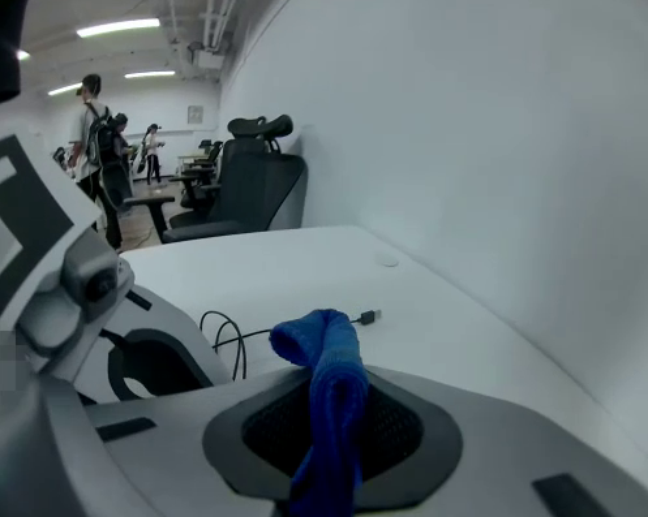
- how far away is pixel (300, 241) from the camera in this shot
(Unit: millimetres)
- About 441 mm
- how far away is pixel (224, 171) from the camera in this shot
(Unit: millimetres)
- About 1012 mm
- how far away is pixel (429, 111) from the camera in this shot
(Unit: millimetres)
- About 339 mm
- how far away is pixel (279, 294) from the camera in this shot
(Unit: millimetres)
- About 280 mm
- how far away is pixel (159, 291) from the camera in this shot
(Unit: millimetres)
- About 246 mm
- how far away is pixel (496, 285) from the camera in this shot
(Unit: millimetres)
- About 293 mm
